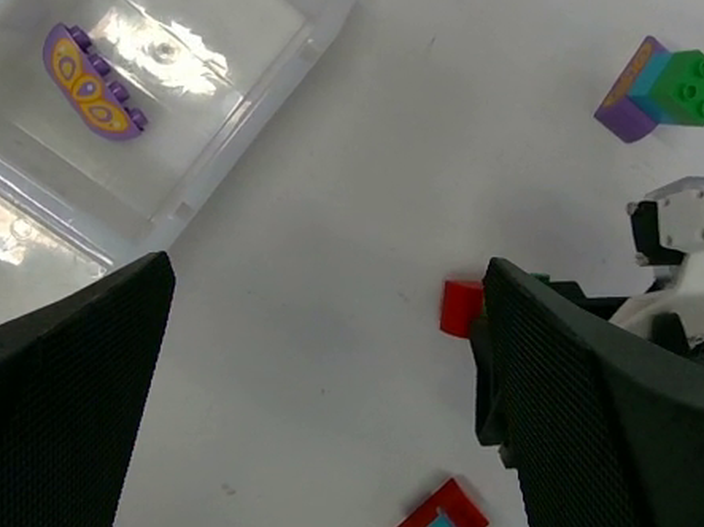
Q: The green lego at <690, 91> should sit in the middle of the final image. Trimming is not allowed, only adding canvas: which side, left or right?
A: right
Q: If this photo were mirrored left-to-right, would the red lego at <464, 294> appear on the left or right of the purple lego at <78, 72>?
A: left
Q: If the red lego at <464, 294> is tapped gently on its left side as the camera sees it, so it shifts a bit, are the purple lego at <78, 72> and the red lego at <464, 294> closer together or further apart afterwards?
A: further apart
